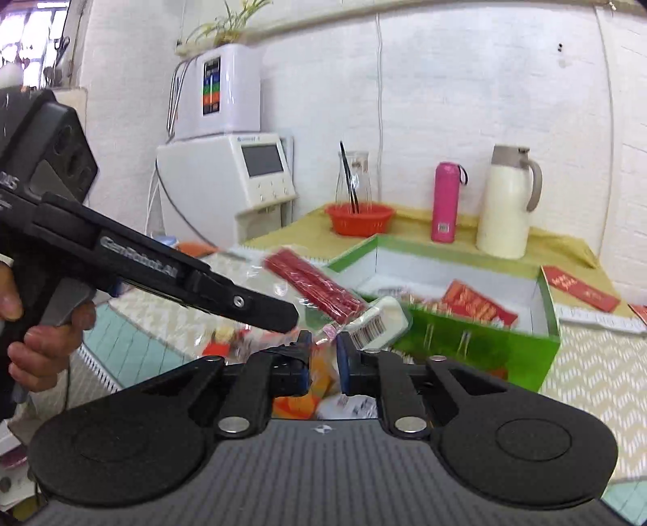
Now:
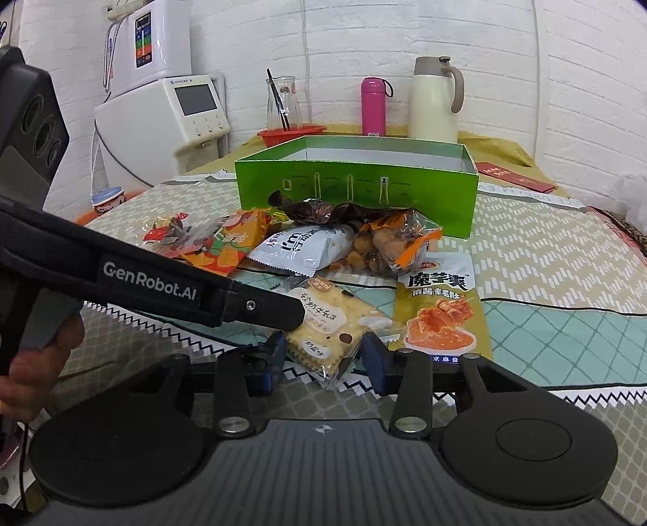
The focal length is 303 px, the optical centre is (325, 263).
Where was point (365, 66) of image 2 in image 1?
[442, 146]
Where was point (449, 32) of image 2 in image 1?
[528, 115]
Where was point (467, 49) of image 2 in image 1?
[546, 135]
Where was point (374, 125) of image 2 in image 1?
[446, 215]
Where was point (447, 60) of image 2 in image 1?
[526, 151]
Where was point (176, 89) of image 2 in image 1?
[242, 147]
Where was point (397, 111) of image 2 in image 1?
[470, 199]
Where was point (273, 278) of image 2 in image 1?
hidden
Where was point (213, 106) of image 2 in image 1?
[280, 169]
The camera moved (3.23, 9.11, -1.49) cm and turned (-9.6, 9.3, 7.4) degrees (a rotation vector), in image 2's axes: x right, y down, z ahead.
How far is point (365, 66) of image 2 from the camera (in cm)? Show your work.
In image 1: (442, 146)
Lens distortion: too large to triangulate
Depth by eye ≈ 70.7 cm
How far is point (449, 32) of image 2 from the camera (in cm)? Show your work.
In image 1: (528, 115)
Lens distortion: too large to triangulate
Depth by eye ≈ 58.3 cm
